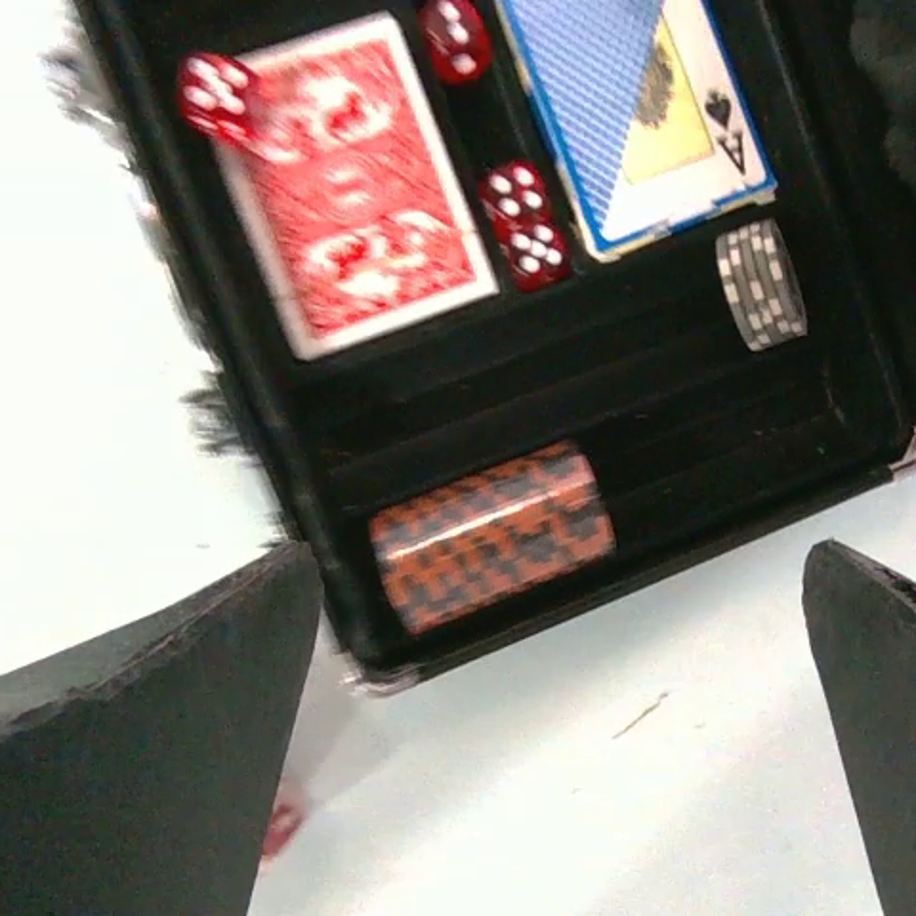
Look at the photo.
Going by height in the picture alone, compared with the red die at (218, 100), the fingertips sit lower.
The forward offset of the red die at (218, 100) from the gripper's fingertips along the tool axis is 14.1 cm.
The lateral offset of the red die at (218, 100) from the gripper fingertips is 9.5 cm to the left.
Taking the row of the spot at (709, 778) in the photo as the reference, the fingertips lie above it.
